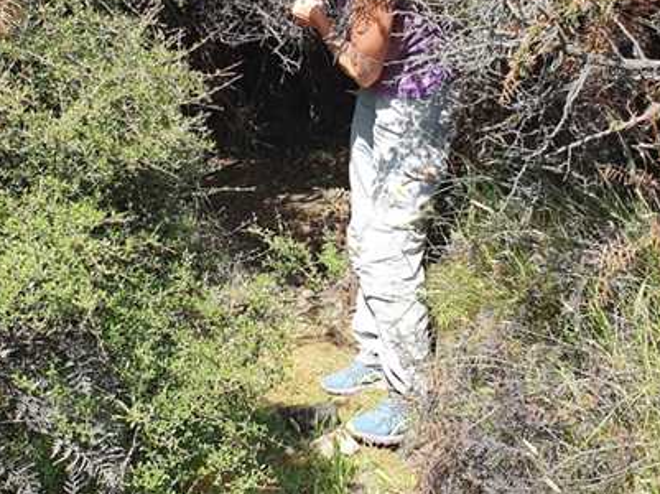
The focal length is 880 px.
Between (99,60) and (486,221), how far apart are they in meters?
1.88

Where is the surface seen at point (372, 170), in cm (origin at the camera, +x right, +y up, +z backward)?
(18, 33, -373)

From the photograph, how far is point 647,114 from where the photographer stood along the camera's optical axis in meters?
2.51

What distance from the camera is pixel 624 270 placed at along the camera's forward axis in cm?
328

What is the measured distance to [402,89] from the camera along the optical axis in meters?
3.43

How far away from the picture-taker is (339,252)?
502 centimetres

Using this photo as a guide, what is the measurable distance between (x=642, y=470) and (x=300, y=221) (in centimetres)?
281

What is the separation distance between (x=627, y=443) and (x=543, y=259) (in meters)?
0.88

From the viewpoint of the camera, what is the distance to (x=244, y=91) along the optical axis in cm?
609

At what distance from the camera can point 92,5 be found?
11.3ft

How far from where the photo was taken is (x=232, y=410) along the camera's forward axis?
9.45 feet

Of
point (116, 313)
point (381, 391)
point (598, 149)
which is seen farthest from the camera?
point (381, 391)

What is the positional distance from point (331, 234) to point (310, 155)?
50.4 inches

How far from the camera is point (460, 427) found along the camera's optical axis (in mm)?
3251

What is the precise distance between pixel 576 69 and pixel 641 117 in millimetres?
473

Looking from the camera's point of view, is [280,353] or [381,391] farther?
[381,391]

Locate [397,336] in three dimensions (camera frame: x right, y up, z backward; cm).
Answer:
(29, -37, -379)

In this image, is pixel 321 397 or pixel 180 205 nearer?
pixel 180 205

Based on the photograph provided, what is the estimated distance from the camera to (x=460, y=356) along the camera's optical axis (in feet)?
11.6

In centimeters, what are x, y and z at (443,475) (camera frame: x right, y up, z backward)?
(41, -82, -329)

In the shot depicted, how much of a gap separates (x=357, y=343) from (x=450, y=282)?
2.12 feet

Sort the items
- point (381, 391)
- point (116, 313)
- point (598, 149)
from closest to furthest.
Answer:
point (116, 313), point (598, 149), point (381, 391)
